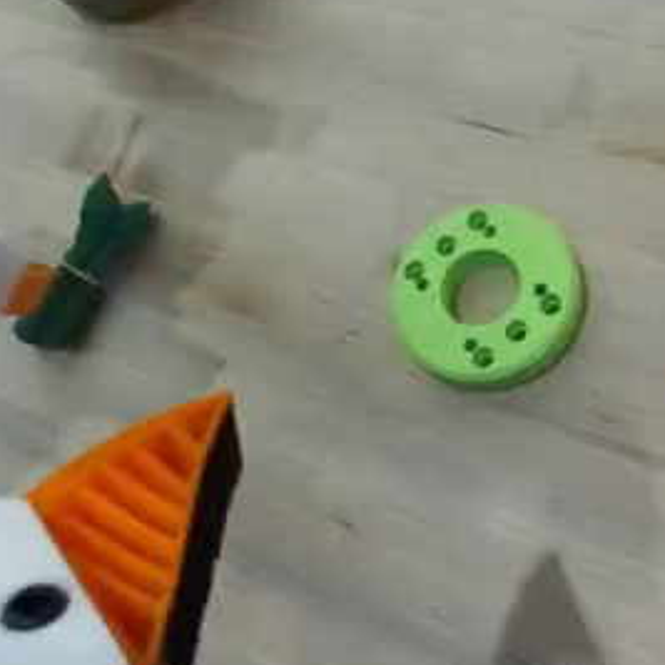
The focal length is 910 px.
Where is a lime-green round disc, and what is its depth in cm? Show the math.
Position in the image: (479, 357)
Edge pixels: (392, 296), (584, 296)
Apparent span = 584 - 392 = 192 px
Physical span ≈ 9.0 cm
Distance = focal length · physical span / apparent span = 910 · 9.0 / 192 = 42.7 cm
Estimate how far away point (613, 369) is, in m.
0.408
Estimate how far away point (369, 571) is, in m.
0.413
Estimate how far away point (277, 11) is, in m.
0.542
